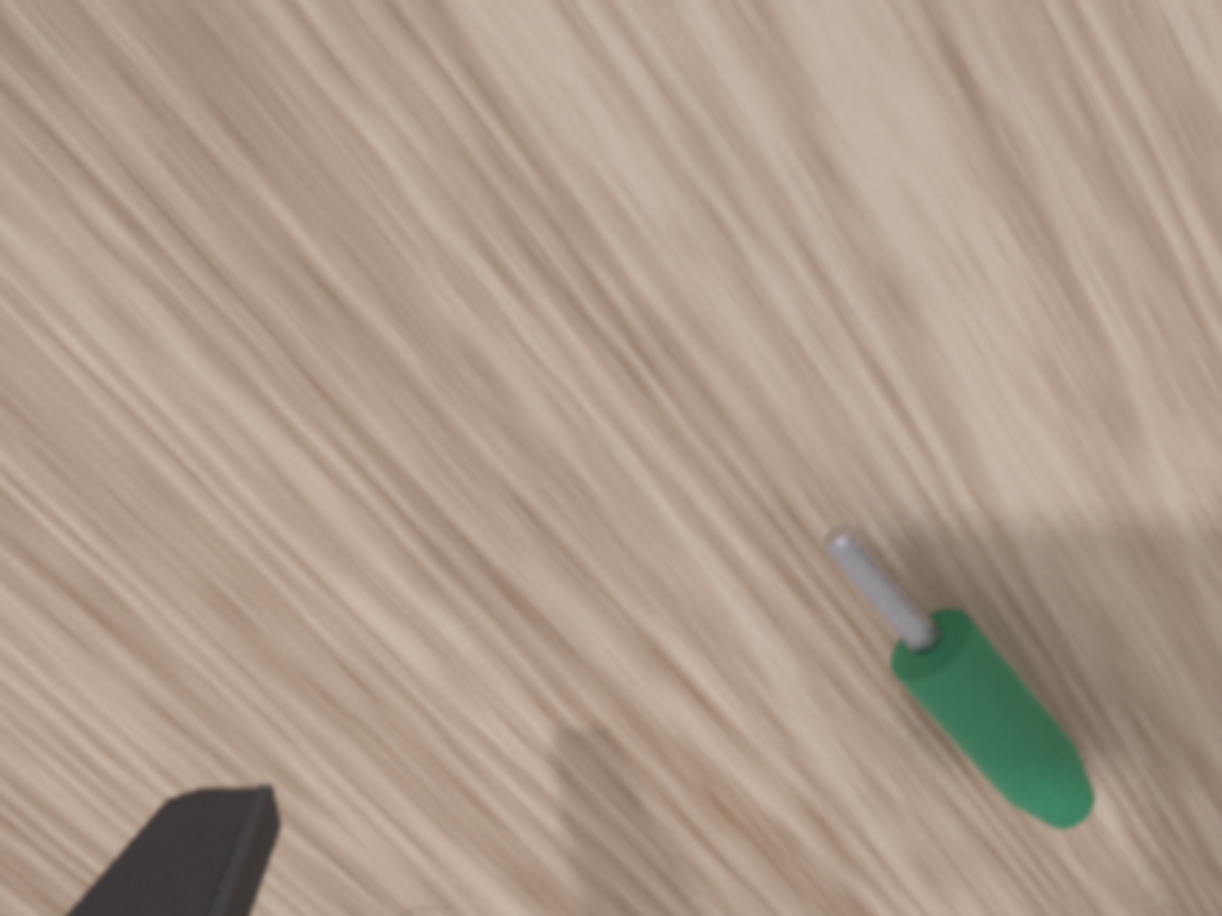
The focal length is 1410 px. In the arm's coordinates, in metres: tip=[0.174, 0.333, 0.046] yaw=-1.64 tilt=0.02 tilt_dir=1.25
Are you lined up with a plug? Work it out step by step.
Plug: at (971, 693)
Spot straight below the gripper: (815, 425)
Offset right in the picture ≈ 0.017 m
Offset up in the picture ≈ -0.027 m
Picture right, in the arm's axes = (cos(yaw), sin(yaw)) = (cos(-1.64), sin(-1.64)) = (-0.069, -0.998)
Picture up, in the arm's axes = (-sin(yaw), cos(yaw)) = (0.998, -0.069)
Move = offset right · picture right + offset up · picture up = 0.017 · (-0.069, -0.998) + (-0.027) · (0.998, -0.069) = (-0.028, -0.015) m
Goal = tip + move = (0.174, 0.333) + (-0.028, -0.015) = (0.146, 0.318) m
Length of the move = √((-0.028)² + (-0.015)²) = 0.032 m
Lined up (within 0.02 m)? 0.032 ≥ 0.02, so no
